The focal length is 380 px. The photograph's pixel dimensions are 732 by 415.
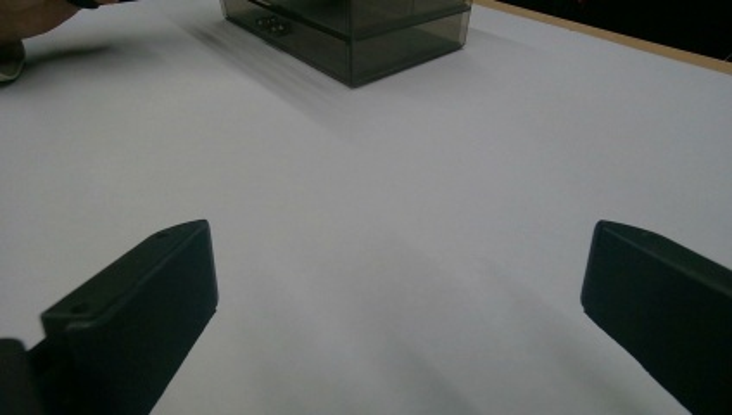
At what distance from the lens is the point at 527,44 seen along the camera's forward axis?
1.177 ft

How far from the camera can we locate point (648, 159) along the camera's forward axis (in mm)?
217

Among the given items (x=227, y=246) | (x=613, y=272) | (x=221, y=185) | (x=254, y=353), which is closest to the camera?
(x=613, y=272)

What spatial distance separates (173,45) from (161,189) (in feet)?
0.762

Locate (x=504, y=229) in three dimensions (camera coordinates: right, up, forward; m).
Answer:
(0.066, -0.010, 0.176)

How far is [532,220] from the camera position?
0.590ft

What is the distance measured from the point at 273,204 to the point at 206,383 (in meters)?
0.089

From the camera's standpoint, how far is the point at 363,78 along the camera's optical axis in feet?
0.950

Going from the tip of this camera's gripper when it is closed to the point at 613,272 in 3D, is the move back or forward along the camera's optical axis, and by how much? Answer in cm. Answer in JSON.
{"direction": "back", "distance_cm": 3.3}

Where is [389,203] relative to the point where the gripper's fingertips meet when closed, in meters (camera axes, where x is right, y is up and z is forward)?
(0.003, 0.009, 0.079)

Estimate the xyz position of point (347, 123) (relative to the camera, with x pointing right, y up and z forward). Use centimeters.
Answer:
(-1.2, 5.5, 25.0)

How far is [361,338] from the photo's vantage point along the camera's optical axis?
136 mm

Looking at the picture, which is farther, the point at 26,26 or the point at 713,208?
the point at 26,26

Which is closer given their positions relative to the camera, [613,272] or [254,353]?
[613,272]

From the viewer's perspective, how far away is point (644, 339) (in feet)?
0.240

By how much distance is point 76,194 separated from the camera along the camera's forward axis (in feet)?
0.652

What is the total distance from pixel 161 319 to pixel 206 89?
265 millimetres

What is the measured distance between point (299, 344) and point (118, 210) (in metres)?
0.125

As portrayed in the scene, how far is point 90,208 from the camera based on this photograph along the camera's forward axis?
0.626ft

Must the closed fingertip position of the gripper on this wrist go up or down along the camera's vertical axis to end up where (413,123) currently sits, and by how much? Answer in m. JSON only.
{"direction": "up", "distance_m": 0.062}

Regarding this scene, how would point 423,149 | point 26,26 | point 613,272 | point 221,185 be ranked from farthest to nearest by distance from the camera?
point 26,26 > point 423,149 > point 221,185 > point 613,272

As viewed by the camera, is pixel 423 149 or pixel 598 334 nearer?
pixel 598 334

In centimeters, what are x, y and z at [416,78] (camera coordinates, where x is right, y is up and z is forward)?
(4.1, 10.3, 30.1)

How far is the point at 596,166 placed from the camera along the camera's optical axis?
0.694 ft

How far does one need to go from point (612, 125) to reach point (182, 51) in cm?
36.5

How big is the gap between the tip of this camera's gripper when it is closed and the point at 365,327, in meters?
0.047

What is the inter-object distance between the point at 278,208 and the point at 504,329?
0.117m
